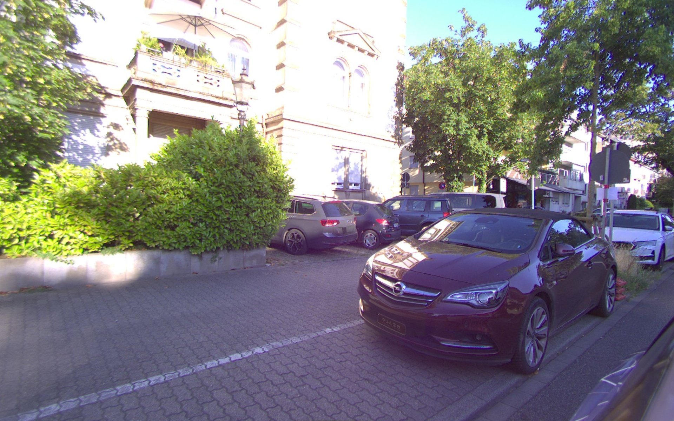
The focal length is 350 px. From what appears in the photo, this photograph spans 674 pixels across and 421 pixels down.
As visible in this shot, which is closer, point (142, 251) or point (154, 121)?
point (142, 251)

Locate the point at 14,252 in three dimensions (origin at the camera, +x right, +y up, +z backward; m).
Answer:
(-4.36, -0.61, -4.79)

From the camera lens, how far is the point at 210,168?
636 centimetres

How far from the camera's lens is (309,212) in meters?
8.68

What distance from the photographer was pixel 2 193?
4.98m

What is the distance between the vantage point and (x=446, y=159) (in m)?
18.5

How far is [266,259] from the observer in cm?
751

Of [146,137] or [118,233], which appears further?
[146,137]

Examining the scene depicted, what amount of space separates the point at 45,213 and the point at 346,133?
12.8 metres

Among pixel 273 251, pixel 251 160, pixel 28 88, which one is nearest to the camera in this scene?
pixel 28 88

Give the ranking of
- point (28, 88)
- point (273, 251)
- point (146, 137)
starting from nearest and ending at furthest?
1. point (28, 88)
2. point (273, 251)
3. point (146, 137)

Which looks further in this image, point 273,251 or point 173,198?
point 273,251

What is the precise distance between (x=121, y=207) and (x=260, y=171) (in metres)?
2.50

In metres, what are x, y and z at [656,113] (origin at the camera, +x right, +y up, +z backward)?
(24.58, 6.81, -26.38)

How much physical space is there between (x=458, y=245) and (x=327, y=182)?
39.9 ft

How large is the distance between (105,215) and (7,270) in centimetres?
130

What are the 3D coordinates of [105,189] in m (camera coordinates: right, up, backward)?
(-3.37, 0.24, -5.17)

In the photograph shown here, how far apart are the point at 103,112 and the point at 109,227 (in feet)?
26.8

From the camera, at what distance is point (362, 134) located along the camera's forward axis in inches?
670

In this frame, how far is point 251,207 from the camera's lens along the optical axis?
6.62m

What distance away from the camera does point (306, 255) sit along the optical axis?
8.51 m

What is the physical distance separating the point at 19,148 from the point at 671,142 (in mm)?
33792

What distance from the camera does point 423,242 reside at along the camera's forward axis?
13.1 ft
